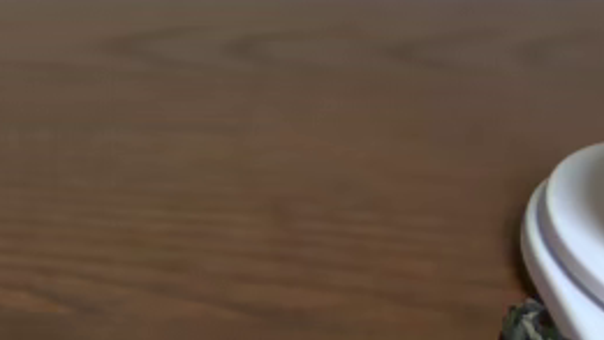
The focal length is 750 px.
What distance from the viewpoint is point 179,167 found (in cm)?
40.3

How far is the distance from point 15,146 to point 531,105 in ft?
1.039

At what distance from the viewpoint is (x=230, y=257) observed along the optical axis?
13.92 inches

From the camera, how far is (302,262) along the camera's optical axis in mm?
358

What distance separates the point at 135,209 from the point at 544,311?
18.7cm

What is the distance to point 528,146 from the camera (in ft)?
1.520

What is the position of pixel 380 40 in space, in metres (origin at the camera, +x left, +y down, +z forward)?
(-0.054, -0.094, 0.558)

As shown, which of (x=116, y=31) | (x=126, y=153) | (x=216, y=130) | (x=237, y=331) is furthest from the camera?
(x=116, y=31)

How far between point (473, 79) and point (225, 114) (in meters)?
0.172

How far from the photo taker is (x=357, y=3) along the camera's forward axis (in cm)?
60.9

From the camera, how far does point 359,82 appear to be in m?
0.503

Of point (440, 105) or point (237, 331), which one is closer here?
point (237, 331)

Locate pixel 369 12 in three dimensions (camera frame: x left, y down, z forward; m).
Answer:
(-0.049, -0.122, 0.594)

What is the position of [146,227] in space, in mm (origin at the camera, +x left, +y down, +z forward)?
(75, 28, 361)

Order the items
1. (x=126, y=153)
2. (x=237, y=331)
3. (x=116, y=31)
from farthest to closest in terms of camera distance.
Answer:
(x=116, y=31)
(x=126, y=153)
(x=237, y=331)

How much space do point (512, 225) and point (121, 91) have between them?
0.764 ft

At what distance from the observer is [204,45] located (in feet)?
1.713

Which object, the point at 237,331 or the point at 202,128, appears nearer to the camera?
the point at 237,331

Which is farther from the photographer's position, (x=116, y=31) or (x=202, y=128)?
(x=116, y=31)

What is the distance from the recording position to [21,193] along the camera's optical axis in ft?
1.208

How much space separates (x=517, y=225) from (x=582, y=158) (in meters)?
0.044

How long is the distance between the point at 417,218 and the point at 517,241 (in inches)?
1.80

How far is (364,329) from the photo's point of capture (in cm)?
33.1
